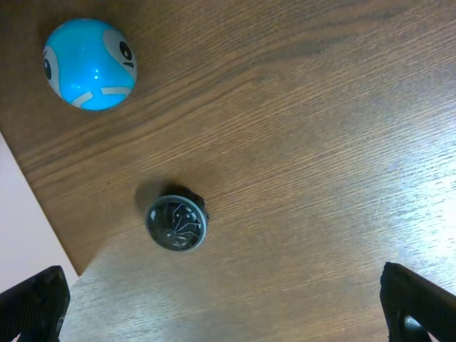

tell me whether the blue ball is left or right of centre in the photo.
Left.
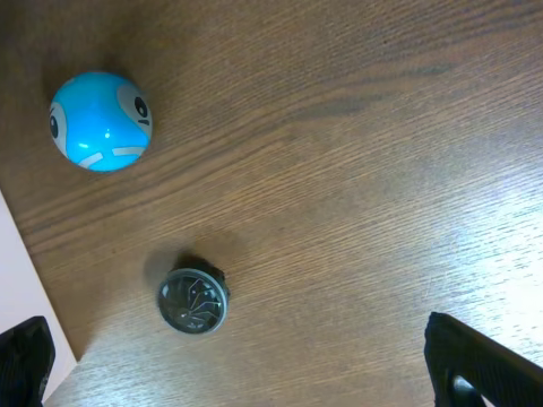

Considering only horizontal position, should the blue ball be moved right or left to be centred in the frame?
Right.
